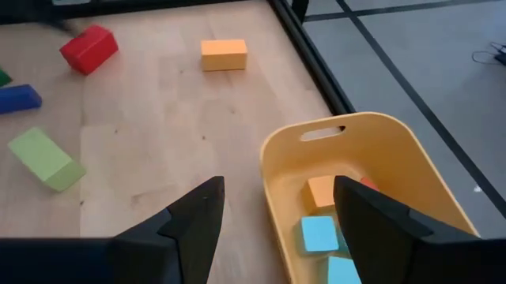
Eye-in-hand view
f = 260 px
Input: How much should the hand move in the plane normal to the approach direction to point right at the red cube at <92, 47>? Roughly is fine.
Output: left 22 centimetres and up 6 centimetres
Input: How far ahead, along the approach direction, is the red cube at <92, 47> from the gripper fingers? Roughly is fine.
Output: 25 centimetres
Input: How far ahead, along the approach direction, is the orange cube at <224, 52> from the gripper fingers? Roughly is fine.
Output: 26 centimetres
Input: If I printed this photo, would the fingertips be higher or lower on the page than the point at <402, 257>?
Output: higher
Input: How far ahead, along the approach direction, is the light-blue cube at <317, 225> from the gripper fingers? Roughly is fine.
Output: 9 centimetres
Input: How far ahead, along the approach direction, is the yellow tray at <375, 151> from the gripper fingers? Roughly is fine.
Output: 15 centimetres
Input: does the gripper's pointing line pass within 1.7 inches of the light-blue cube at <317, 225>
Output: nope
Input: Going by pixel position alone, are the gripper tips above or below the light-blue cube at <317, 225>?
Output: above
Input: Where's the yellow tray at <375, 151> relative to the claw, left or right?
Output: right
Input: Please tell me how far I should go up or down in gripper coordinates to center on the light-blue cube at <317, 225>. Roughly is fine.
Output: down 9 centimetres
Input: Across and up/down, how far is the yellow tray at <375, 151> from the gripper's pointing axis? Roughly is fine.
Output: right 11 centimetres and down 4 centimetres
